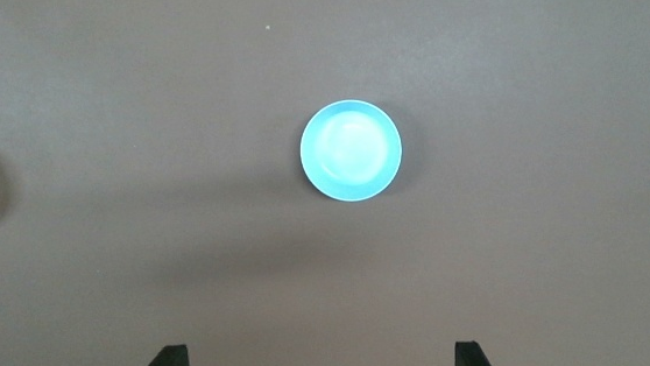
The depth of the blue bowl is 57.2 cm.
To fit around the blue bowl, the fingers should spread 12.3 cm.
